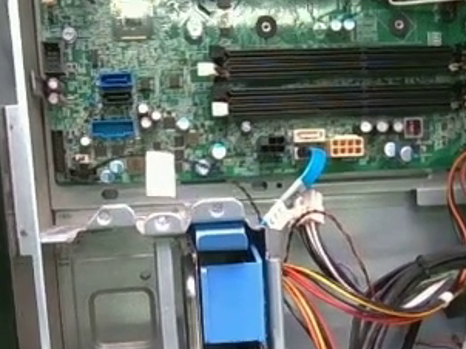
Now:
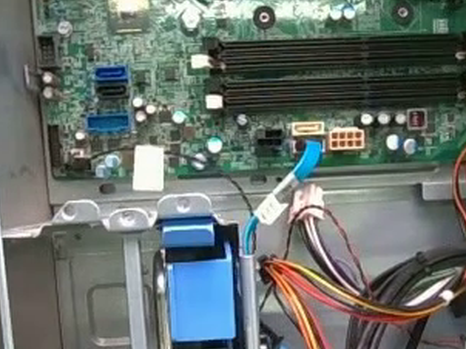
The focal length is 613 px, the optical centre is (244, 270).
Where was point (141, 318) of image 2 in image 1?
[173, 321]
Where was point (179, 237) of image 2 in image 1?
[214, 241]
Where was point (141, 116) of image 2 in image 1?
[146, 122]
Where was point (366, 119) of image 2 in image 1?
[365, 127]
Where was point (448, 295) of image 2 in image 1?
[447, 297]
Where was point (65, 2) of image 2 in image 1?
[69, 8]
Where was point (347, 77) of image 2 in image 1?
[347, 86]
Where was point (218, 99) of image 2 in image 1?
[224, 106]
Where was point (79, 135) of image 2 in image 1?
[84, 140]
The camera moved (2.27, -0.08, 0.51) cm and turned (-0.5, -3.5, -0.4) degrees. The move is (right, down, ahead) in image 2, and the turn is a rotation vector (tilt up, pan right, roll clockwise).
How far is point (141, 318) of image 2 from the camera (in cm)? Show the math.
Match in image 1: (173, 321)
Lens distortion: small
Without the rotation = (173, 321) rotated by (0.5, 3.5, 0.4) degrees = (210, 315)
Shift in x = 210 − 141 = 69 px
Pixels from centre = 210 − 244 = -34 px
Depth = (focal length × move right − pixels from centre × move ahead) ÷ shift = (613 × 2.27 − (-34) × 0.51) ÷ 69 = (1391.51 − (-17.34)) ÷ 69 = 1408.85 ÷ 69 = 20.4 cm
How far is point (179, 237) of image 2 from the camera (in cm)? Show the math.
Match in image 1: (214, 241)
Lens distortion: small
Without the rotation = (214, 241) rotated by (0.5, 3.5, 0.4) degrees = (252, 236)
Shift in x = 252 − 179 = 73 px
Pixels from centre = 252 − 244 = 8 px
Depth = (focal length × move right − pixels from centre × move ahead) ÷ shift = (613 × 2.27 − 8 × 0.51) ÷ 73 = (1391.51 − 4.08) ÷ 73 = 1387.43 ÷ 73 = 19.0 cm
